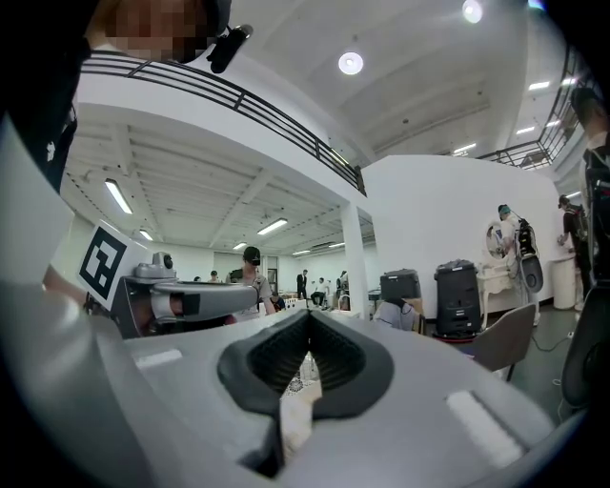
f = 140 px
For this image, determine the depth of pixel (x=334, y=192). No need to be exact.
2.1 m
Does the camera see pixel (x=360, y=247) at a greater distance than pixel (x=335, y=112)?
No
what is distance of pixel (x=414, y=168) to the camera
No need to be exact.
2.5 m
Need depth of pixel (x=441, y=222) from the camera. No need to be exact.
2.0 m
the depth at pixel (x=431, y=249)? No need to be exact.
2.1 m
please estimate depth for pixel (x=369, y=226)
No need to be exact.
4.5 m
